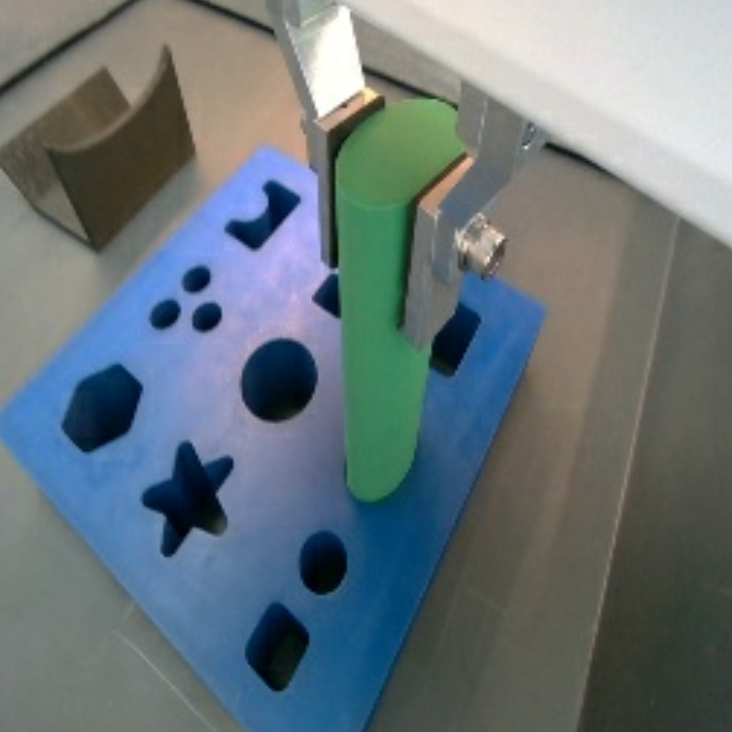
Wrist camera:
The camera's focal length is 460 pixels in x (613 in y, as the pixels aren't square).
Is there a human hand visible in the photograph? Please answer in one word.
No
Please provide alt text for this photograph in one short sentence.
A metal gripper holds a green peg over a blue board with shaped holes.
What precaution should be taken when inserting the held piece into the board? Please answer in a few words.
Align it with its matching hole.
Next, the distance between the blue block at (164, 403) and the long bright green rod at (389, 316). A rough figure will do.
162 millimetres
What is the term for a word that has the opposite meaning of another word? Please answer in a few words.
An antonym
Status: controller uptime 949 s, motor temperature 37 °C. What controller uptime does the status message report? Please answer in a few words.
949 s
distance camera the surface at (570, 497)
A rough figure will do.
284 millimetres
